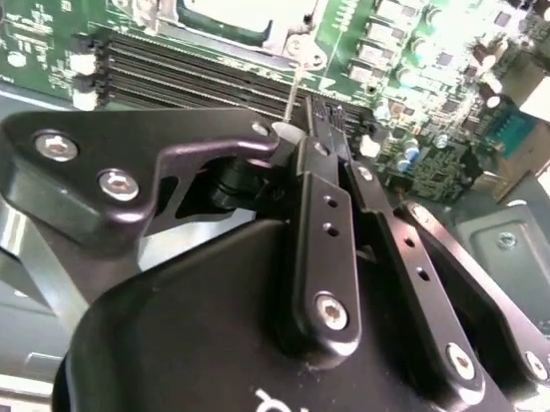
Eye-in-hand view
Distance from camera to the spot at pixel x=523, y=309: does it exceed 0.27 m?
No.

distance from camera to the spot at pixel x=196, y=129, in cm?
10

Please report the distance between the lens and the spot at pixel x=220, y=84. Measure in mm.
206

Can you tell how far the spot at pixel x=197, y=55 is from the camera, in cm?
20

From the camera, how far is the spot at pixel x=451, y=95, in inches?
8

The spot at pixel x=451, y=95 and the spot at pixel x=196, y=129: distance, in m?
0.15

